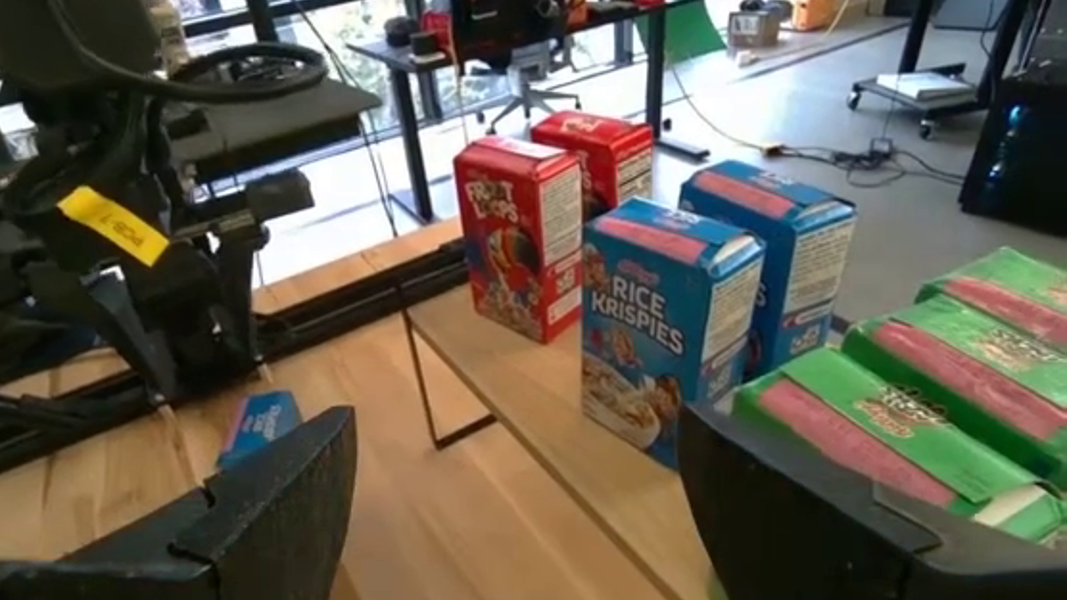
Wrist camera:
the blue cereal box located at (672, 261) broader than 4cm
Yep.
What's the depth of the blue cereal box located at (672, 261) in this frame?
Maybe 27cm.
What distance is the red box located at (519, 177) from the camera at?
I'd estimate 37cm.
